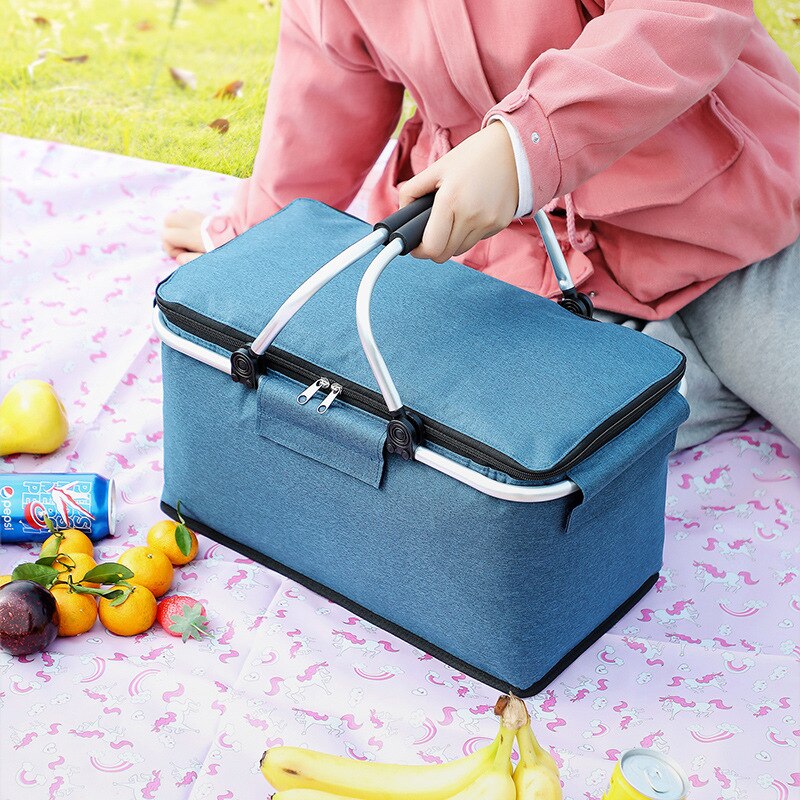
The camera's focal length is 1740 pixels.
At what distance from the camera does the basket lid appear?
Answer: Its depth is about 1.41m.
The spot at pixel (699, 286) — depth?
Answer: 1.68m.
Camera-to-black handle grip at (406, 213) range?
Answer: I'd say 1.38m.
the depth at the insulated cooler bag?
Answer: Depth: 1.36m.
